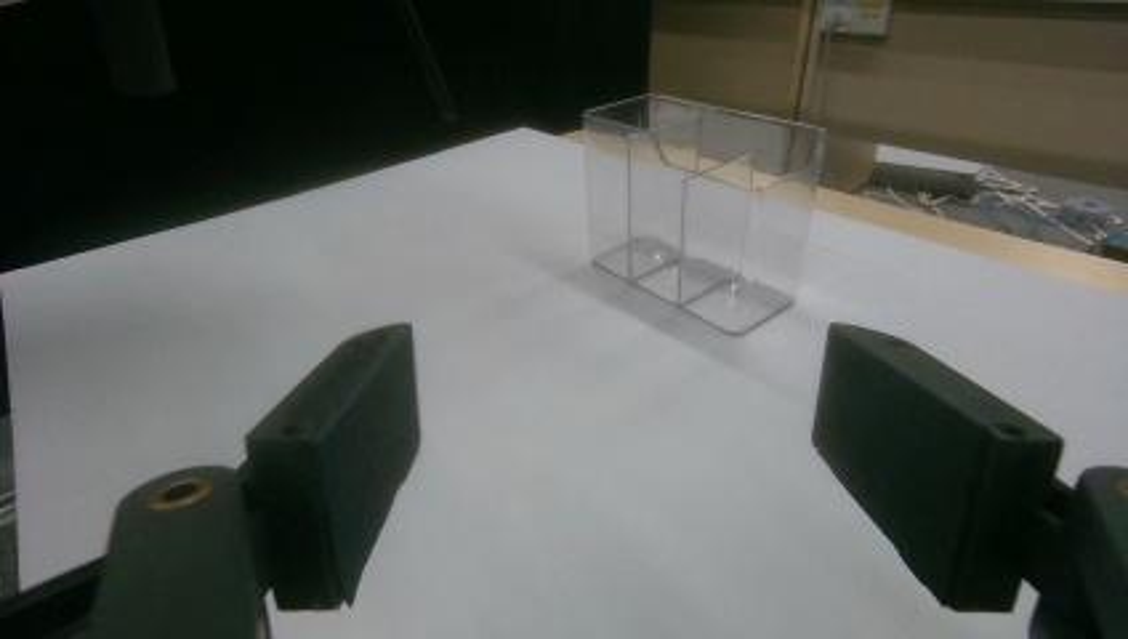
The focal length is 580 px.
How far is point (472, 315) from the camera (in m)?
0.352
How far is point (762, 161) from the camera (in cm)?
32.6
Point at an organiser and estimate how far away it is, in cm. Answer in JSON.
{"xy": [719, 267], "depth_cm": 30.5}
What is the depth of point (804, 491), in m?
0.231
